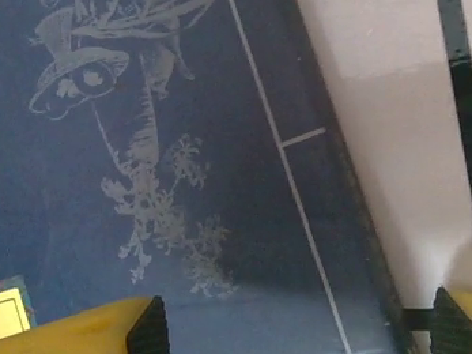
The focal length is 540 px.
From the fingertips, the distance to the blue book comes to 66 millimetres.
